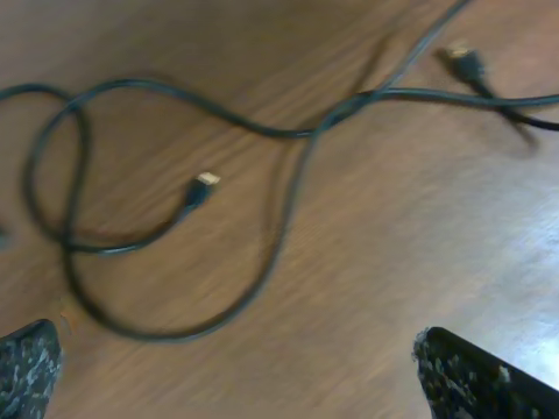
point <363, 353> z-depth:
24.2 cm.
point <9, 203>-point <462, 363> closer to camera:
Point <462, 363>.
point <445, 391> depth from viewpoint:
9.0 cm.
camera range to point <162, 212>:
26.5 cm.
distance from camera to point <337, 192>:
27.2 cm.
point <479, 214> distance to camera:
26.9 cm.
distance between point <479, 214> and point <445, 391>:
20.7 cm.
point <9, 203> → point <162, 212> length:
11.8 cm.
